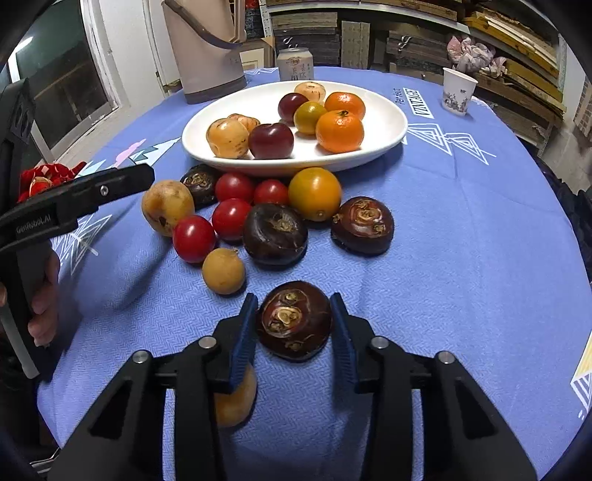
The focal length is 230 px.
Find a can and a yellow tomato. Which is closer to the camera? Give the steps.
Can: at (295, 62), depth ≈ 30.1 cm
Yellow tomato: at (313, 191), depth ≈ 14.2 cm
Comparison: 14.2 < 30.1
Answer: yellow tomato
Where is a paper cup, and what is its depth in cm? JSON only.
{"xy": [451, 101], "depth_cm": 28.2}
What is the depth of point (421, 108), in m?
0.298
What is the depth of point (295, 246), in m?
0.135
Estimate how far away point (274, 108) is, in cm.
29.2
